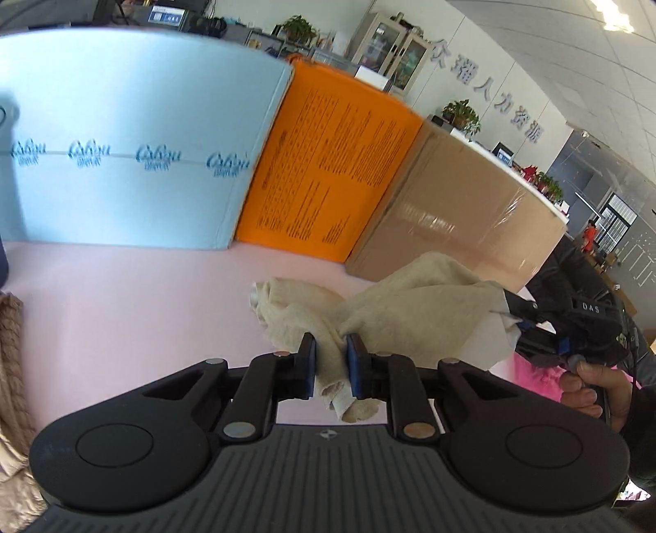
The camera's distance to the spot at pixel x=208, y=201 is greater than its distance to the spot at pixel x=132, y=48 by 17.7 cm.
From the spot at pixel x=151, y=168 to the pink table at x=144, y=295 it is 15.3 cm.
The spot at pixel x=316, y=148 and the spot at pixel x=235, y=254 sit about 19.8 cm from each other.
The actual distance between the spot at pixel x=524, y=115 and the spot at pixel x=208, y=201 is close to 554.2 cm.
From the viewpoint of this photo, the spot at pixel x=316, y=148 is 40.8 cm away.
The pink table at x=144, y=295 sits 32.7 cm from the camera.
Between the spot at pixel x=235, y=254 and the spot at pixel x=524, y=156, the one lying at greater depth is the spot at pixel x=524, y=156.
